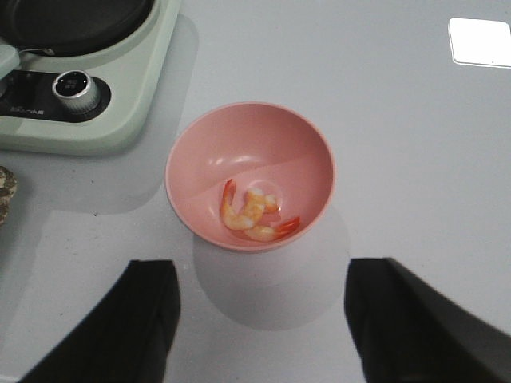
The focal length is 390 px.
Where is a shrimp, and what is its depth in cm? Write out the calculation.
Position in the image: (259, 233)
Edge pixels: (248, 236), (298, 226)
Apparent size = √((298 − 248)² + (236 − 226)²) = 51 px
Physical size ≈ 4.1 cm
Depth = focal length × physical size ÷ apparent size = 390 × 4.1 ÷ 51 = 31.4 cm
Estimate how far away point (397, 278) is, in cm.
10.1
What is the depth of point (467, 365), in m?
0.070
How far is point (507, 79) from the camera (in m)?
0.421
